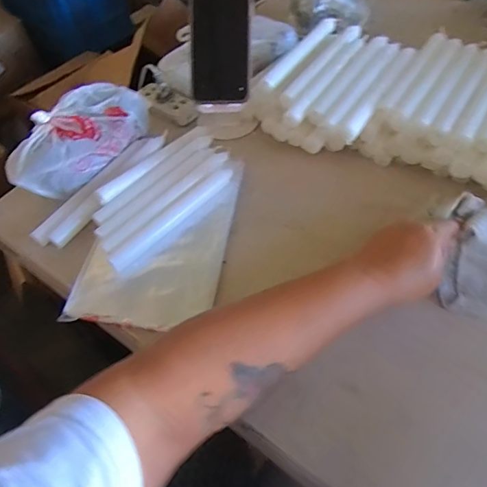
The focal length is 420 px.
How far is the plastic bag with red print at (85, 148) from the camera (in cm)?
56.0
